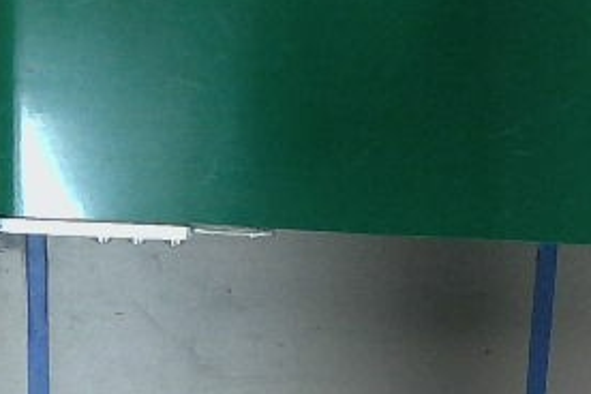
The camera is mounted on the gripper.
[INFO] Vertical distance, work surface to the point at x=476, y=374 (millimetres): 0
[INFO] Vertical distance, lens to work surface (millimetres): 457
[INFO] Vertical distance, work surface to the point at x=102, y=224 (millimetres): 73
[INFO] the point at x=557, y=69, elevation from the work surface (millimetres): 71
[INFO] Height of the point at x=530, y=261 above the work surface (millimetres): 0
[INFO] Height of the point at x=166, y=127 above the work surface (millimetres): 71
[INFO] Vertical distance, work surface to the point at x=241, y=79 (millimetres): 71
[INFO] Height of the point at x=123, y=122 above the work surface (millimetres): 71
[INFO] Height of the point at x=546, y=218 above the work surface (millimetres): 73
